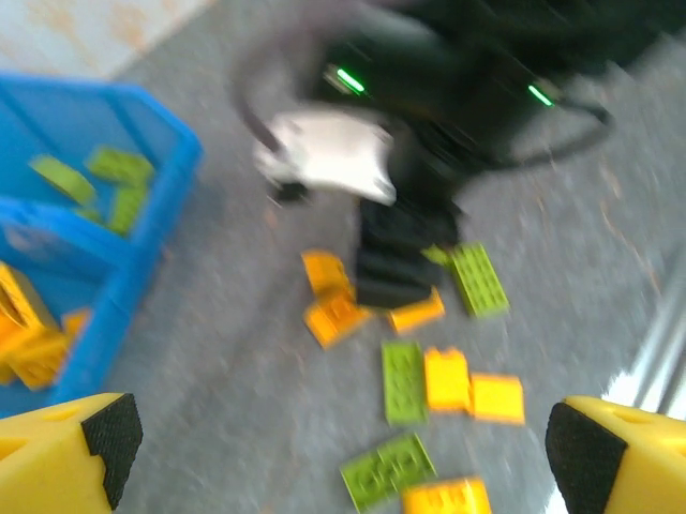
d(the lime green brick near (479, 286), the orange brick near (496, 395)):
9.3 cm
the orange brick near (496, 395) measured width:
4.0 cm
